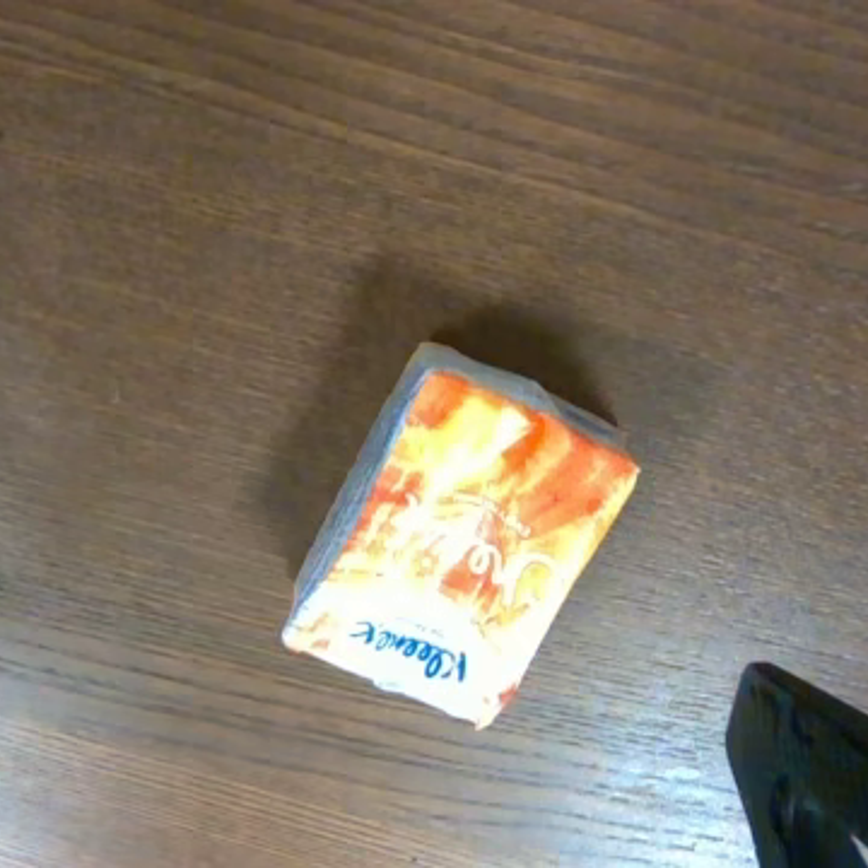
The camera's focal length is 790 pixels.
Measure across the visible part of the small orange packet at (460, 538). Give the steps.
Physical span ≈ 7.9 cm
Edges: (381, 689), (539, 388)
Apparent span = √((539 - 381)² + (689 - 388)²) = 340 px
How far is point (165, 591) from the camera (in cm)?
21.1
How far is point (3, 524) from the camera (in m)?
0.211
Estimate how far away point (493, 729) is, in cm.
21.3
